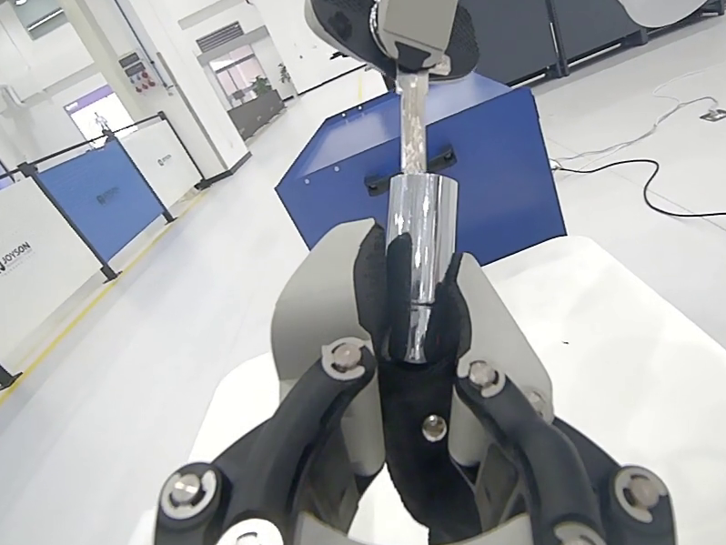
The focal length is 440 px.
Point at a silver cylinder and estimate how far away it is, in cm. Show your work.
Position in the image: (421, 203)
Endpoints: (414, 362), (424, 171)
Apparent size = √((424 - 414)² + (362 - 171)²) = 191 px
True size ≈ 5.2 cm
Depth = focal length · true size / apparent size = 440 · 5.2 / 191 = 12.0 cm
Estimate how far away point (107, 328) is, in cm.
289.6
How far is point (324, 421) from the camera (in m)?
0.076
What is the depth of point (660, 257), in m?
1.483
